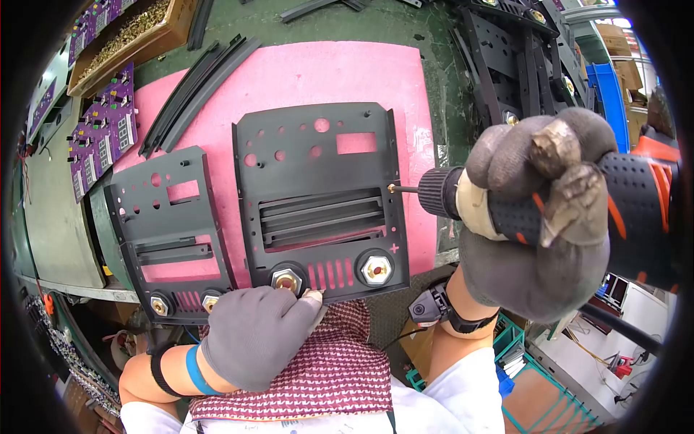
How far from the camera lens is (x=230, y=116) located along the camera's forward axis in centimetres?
18.0

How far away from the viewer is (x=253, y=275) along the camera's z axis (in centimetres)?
19.4

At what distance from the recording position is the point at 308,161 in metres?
0.204

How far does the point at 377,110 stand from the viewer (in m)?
0.205

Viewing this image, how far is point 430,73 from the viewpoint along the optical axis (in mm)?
211

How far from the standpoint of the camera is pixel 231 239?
209 millimetres

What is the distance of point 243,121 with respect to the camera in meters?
0.182

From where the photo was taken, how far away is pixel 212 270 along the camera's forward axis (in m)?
0.209
